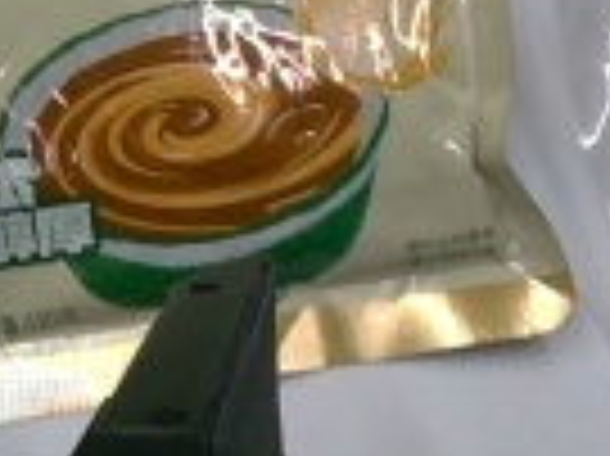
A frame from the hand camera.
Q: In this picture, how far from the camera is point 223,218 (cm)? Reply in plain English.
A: It's about 18.5 cm away.
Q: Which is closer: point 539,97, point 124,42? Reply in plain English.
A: Going with point 124,42.
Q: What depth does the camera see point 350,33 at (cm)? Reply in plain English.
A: I'd estimate 18.5 cm.
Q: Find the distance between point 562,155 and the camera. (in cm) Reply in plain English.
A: Maybe 21.0 cm.
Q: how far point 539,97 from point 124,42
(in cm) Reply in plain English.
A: It comes to 9.3 cm.
